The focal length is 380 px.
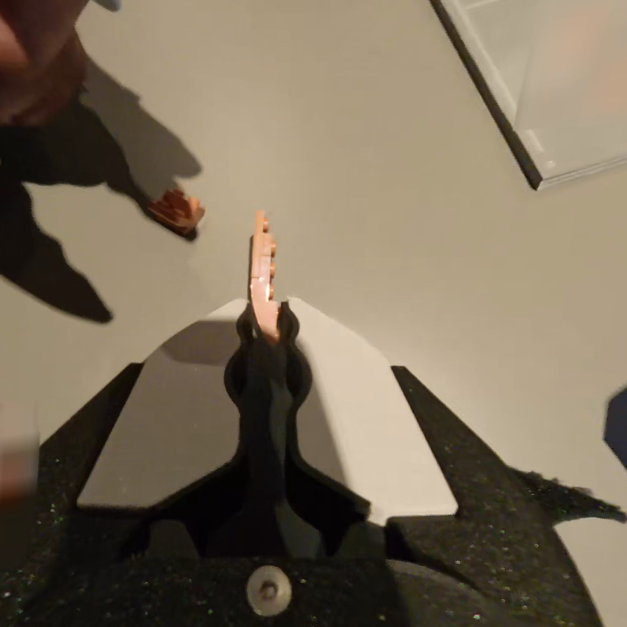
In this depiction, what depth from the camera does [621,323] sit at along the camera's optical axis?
0.162 m

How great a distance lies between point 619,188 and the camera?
0.178 metres

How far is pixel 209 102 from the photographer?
178 millimetres

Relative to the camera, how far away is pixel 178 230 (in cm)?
15.9

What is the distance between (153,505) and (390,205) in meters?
0.147

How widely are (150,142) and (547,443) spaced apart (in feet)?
0.674

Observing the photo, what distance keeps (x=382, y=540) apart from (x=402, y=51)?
208 millimetres

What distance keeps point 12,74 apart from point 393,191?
0.460 ft

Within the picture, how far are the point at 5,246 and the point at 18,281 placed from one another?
0.74 inches

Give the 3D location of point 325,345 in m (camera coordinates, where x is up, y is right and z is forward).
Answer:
(-0.009, 0.002, 0.103)

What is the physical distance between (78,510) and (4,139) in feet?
0.639

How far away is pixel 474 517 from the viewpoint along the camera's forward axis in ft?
0.214

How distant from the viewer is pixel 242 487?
74mm

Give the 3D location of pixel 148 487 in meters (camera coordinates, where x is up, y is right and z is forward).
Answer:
(-0.031, -0.029, 0.061)

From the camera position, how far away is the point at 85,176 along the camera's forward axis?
6.45 inches

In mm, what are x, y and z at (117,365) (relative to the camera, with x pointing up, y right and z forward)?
(-22, -81, 143)

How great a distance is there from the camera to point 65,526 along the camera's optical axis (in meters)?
0.054

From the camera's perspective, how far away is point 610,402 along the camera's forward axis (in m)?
0.153
